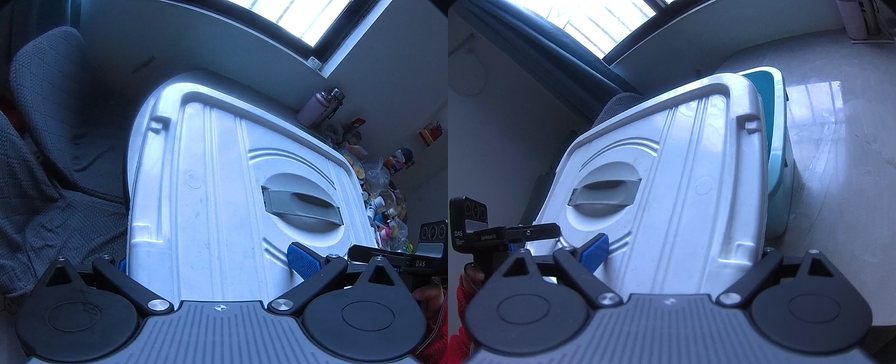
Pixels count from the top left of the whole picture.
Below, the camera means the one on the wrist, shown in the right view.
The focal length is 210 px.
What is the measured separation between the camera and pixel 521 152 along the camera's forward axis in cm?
124.3

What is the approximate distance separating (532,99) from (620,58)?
858 millimetres

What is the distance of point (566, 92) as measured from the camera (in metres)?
1.019

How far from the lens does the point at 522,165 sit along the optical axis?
1251mm

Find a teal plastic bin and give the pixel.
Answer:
(778, 156)

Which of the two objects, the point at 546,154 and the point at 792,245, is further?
the point at 546,154

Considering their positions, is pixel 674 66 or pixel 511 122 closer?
pixel 674 66

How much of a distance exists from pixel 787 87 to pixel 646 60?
2.441ft

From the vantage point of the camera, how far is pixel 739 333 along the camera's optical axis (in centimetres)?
4.1

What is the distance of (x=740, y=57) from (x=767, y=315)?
2.726ft

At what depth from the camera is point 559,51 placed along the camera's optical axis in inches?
31.50

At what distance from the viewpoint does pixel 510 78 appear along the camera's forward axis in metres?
1.084

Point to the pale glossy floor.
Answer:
(840, 168)

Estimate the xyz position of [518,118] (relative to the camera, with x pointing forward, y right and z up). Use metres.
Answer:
(1.211, -1.143, 0.532)

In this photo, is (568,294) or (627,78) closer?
(568,294)

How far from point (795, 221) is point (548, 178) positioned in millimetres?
1468

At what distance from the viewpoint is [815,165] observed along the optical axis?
0.288m

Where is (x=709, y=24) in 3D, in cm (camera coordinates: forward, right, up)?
(62.4, 15.4, 64.7)

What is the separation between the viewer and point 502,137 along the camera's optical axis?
44.53 inches
